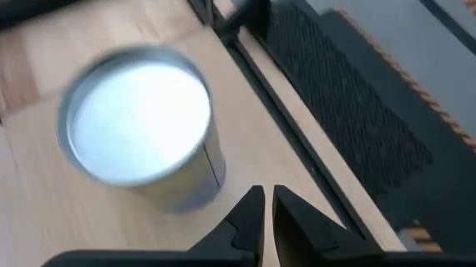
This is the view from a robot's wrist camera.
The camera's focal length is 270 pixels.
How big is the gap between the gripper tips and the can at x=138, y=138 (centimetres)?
about 6.4 cm
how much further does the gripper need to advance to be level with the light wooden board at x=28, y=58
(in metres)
about 0.212 m
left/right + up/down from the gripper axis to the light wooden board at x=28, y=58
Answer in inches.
left by 9.7 in / up by 2.0 in
